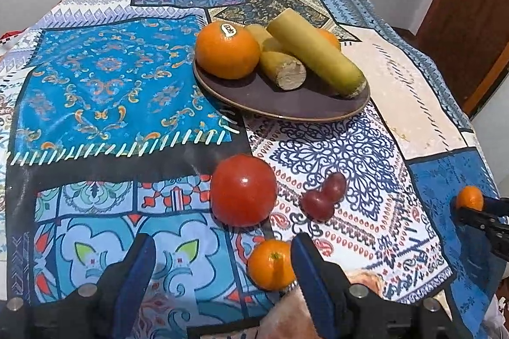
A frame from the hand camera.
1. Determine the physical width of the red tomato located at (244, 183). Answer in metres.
~0.043 metres
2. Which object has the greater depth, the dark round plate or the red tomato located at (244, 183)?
the dark round plate
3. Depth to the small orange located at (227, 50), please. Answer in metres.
~0.223 metres
